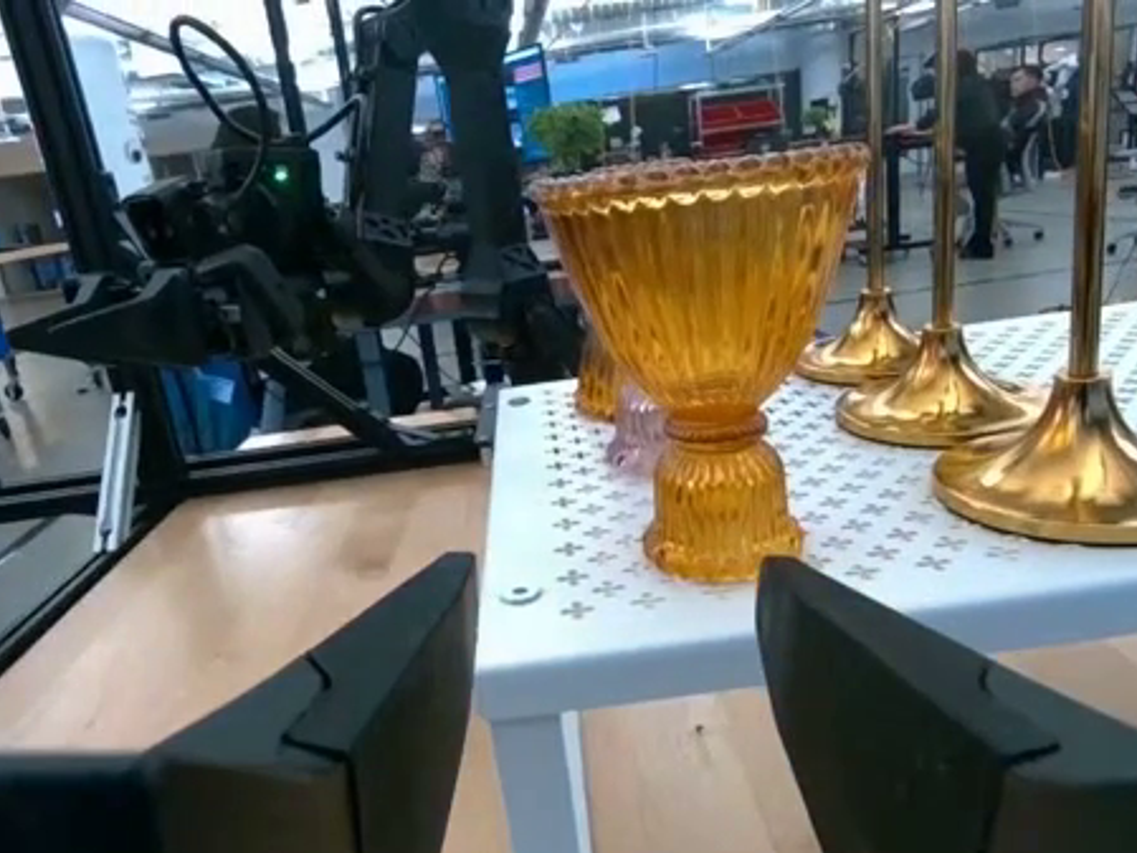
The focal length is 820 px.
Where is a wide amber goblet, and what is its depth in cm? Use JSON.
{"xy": [700, 241], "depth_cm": 15.7}
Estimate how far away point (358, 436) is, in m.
0.765
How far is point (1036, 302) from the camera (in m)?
4.223
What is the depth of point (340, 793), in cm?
5.5
